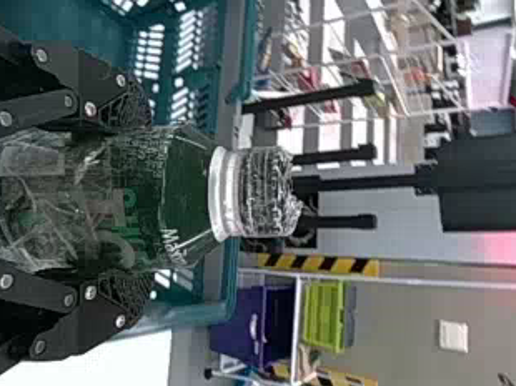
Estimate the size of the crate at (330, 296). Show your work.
Physical size ≈ 32.1 cm
Edge pixels: (329, 282), (329, 350)
Size in pixels = 350 − 282 = 68 px
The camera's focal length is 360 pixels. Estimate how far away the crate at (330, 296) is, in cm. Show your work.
Depth = focal length × physical size ÷ size in pixels = 360 × 32.1 ÷ 68 = 169.9 cm
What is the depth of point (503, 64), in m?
1.630
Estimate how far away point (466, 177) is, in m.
1.157
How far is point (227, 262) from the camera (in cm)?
41.2
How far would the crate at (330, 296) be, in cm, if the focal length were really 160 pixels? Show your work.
Depth = focal length × physical size ÷ size in pixels = 160 × 32.1 ÷ 68 = 75.5 cm
